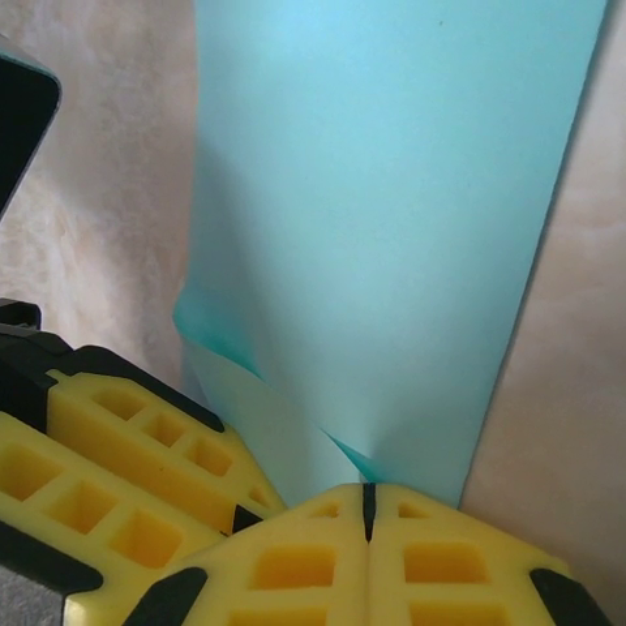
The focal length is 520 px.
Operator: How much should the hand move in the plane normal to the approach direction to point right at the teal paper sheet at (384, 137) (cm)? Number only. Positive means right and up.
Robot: 0.2, 6.2
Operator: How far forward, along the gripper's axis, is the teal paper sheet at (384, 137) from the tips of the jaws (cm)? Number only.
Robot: 2.2
